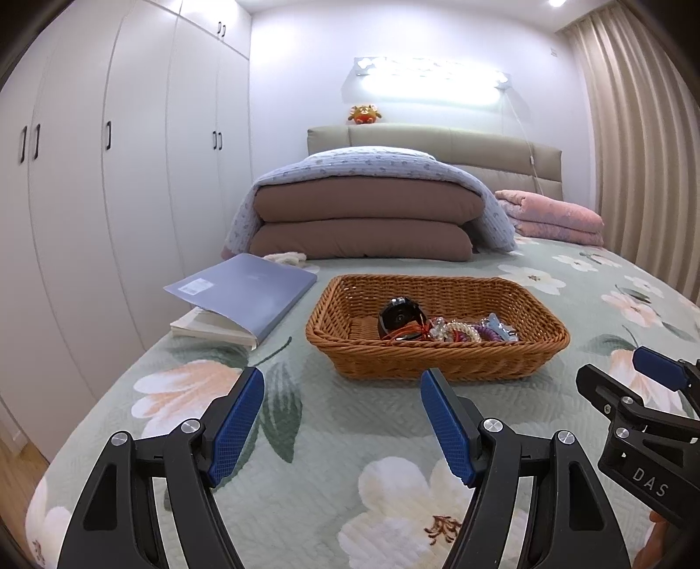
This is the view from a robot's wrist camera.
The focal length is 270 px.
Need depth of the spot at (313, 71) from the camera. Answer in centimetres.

146.4 cm

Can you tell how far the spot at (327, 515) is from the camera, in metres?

0.143 m

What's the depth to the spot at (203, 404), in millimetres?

240 mm

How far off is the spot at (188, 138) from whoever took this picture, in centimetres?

107.8 cm

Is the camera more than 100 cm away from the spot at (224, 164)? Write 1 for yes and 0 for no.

1

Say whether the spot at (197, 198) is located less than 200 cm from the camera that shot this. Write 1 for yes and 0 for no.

1

